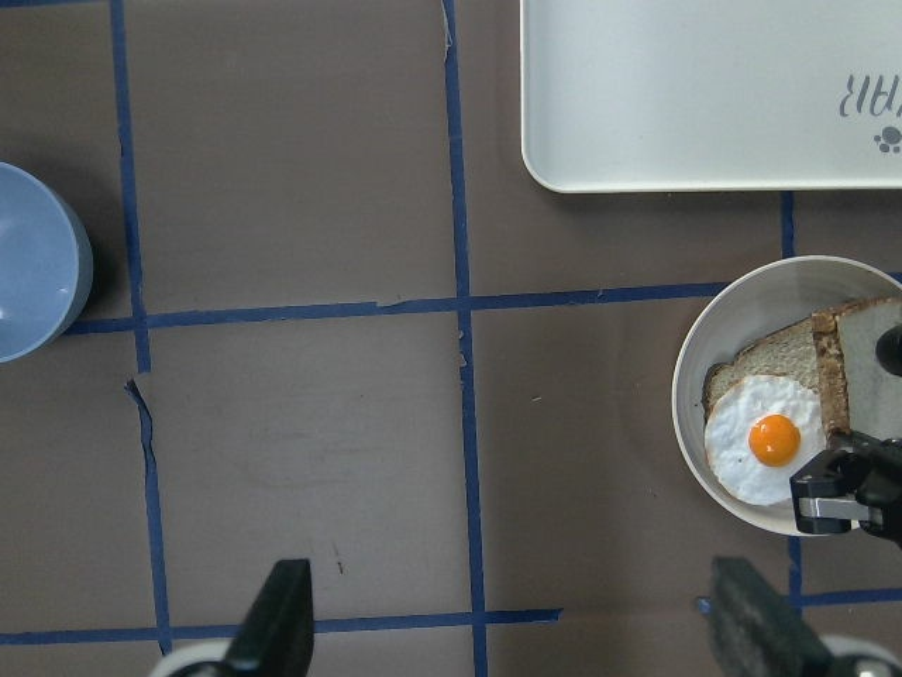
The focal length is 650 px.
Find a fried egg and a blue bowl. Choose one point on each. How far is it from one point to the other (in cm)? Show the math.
Fried egg: at (763, 430), depth ≈ 45.6 cm
Blue bowl: at (45, 247), depth ≈ 47.8 cm
Gap in the image plane ≈ 53.2 cm
Depth gap = 47.8 - 45.6 = 2.2 cm
Total distance = √(gap in the image plane² + depth gap²) = √(53.2² + 2.2²) = 53.2 cm
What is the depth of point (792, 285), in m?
0.467
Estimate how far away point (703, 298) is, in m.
0.485
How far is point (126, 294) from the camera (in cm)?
48.7
